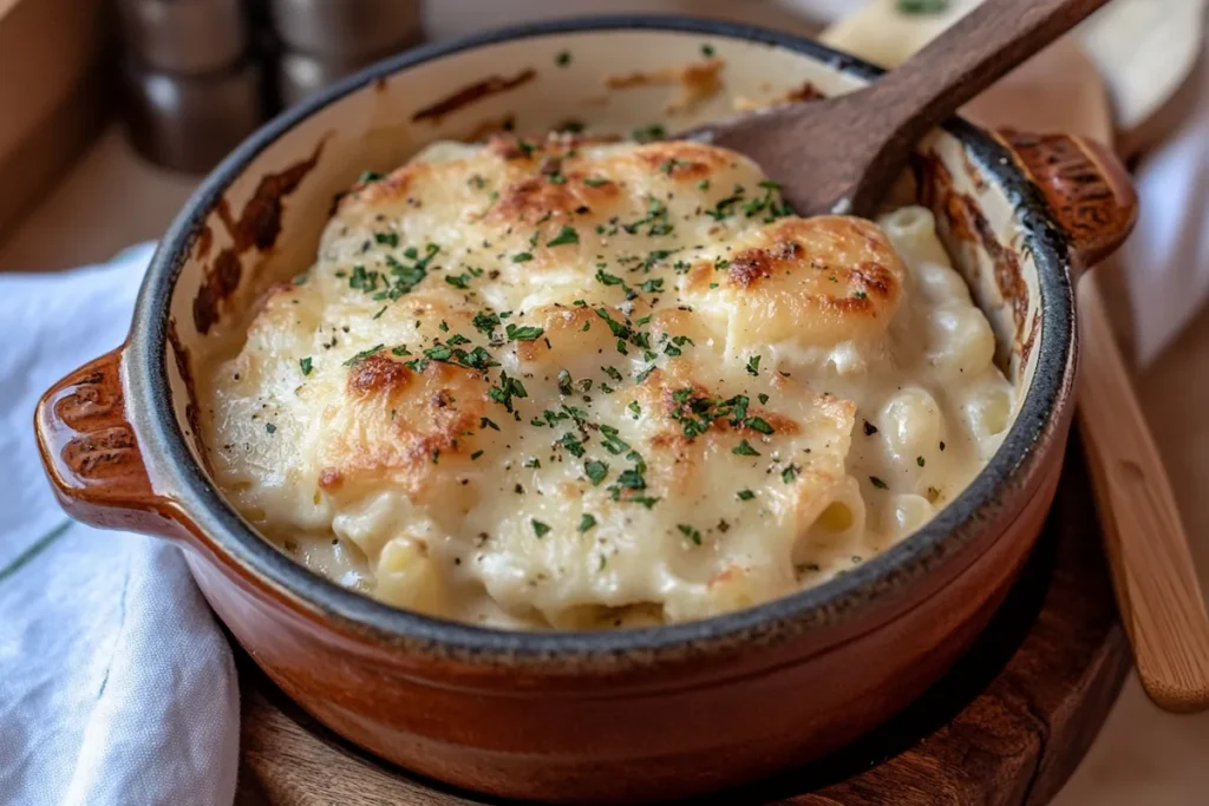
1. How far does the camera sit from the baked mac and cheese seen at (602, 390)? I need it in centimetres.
38.6
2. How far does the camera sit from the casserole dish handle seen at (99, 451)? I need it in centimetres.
36.2
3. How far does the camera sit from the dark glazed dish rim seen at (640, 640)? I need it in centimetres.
32.2
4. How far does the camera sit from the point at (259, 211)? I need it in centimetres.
43.8
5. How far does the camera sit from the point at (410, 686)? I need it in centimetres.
33.4
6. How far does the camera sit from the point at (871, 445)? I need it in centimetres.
38.2
